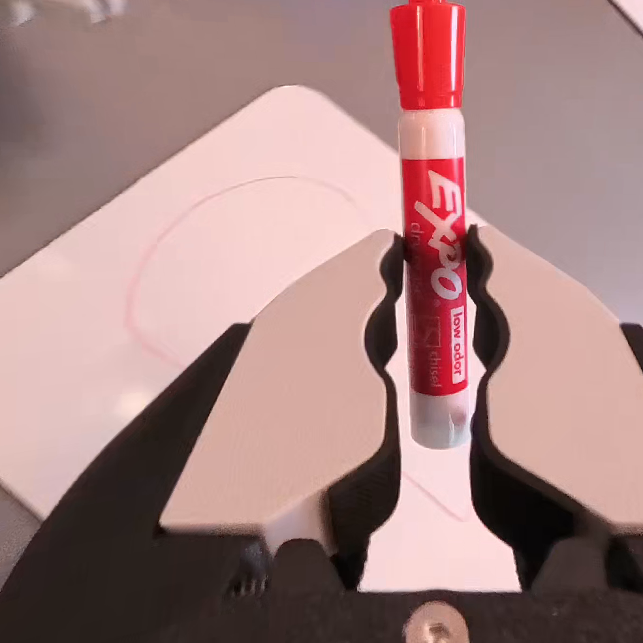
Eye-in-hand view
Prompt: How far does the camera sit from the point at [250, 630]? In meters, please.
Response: About 0.056 m.

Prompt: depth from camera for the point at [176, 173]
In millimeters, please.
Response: About 285 mm.

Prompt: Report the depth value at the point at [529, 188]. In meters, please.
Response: About 0.299 m.

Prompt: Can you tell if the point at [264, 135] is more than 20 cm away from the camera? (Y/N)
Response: Y.

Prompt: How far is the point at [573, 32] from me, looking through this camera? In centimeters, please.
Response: About 35.1 cm.

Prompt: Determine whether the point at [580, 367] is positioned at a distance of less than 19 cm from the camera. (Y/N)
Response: Y.

